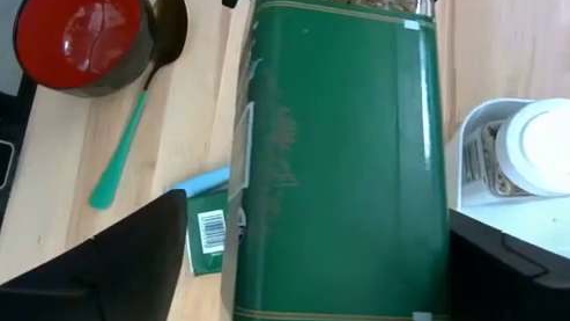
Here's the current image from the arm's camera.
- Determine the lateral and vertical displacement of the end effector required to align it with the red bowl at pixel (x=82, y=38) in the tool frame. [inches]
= 6.4 to the left; 1.1 up
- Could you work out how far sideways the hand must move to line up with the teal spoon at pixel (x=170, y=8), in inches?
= 3.4 to the left
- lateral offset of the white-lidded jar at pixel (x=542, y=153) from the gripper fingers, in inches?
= 4.7 to the right
